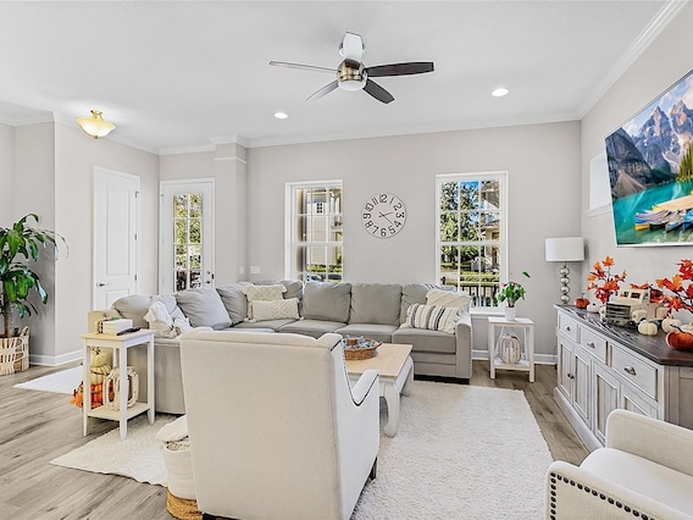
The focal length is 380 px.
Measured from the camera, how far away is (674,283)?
1.79 meters

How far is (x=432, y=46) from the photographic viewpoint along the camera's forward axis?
2940 millimetres

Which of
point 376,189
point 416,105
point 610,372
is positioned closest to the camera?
point 610,372

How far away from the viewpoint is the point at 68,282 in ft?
15.4

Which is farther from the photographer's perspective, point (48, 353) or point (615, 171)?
point (48, 353)

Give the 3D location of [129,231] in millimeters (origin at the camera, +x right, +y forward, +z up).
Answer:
(-3091, 5593, 411)

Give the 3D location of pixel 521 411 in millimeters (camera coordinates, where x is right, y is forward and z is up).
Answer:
(1434, 3033, -1240)

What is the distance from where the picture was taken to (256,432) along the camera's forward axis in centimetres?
155

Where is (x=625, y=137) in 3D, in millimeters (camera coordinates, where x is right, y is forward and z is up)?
(2077, 2728, 912)

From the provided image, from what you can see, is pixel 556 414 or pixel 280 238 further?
pixel 280 238

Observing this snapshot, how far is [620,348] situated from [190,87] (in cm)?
411

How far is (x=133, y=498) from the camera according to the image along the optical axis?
2.03 meters

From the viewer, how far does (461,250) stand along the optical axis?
4.83 meters

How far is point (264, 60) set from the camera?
3217mm

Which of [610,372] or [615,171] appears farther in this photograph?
[615,171]

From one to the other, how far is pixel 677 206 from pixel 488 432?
1.89 metres

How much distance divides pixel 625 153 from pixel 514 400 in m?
2.19

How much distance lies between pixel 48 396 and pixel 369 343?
2.96 m

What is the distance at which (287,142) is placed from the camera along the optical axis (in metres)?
5.38

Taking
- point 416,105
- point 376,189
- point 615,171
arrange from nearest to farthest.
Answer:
point 615,171, point 416,105, point 376,189

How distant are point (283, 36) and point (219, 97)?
1448 millimetres

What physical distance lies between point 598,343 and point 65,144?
18.9 ft

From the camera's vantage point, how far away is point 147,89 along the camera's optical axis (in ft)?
12.6
